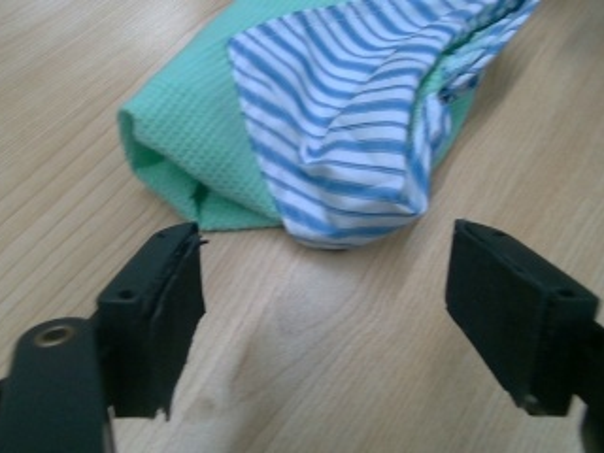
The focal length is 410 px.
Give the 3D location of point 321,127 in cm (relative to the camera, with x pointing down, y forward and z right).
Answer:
(-3.9, 16.1, 0.7)

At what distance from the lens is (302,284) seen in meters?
0.151

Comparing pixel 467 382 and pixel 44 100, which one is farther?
pixel 44 100

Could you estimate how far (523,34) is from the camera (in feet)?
0.673

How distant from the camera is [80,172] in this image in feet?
0.573

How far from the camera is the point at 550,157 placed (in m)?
0.173

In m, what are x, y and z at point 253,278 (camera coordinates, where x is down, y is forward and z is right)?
(0.019, 0.152, -0.018)

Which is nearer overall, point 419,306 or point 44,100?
point 419,306

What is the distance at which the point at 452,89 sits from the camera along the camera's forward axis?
0.160m

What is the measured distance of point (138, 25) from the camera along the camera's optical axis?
218 millimetres

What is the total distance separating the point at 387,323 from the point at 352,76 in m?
0.102

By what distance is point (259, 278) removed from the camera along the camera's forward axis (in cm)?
15.2

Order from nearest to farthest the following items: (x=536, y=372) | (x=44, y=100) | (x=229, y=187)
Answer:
(x=536, y=372), (x=229, y=187), (x=44, y=100)

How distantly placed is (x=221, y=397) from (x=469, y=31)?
0.174 meters

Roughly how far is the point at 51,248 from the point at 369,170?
0.127 metres

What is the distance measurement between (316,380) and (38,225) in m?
0.127

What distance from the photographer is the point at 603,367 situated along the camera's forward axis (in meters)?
0.065
